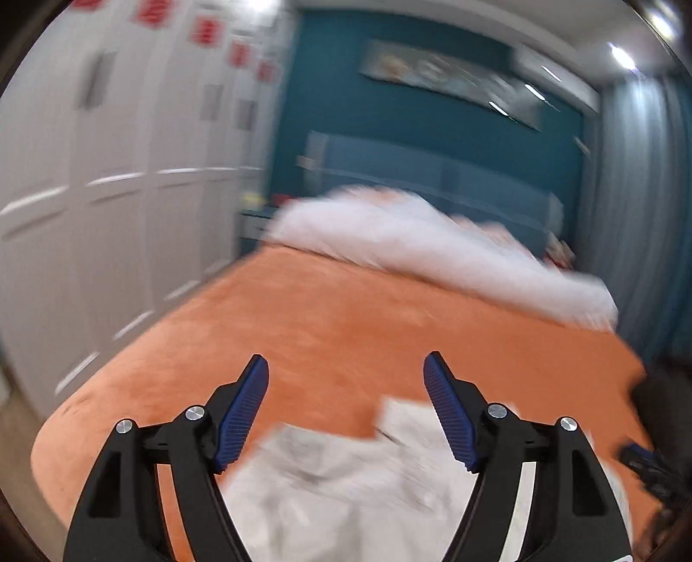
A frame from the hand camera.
<question>Which is closer to the camera if you compare the orange bed @ (346,320) and the surface at (554,176)?</question>
<answer>Should be the orange bed @ (346,320).</answer>
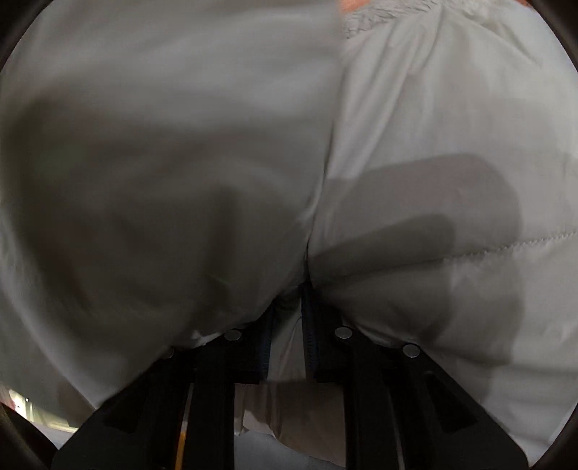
<question>Which is closer to the camera if you compare the surface at (222,363) and the surface at (347,121)?</question>
<answer>Should be the surface at (222,363).</answer>
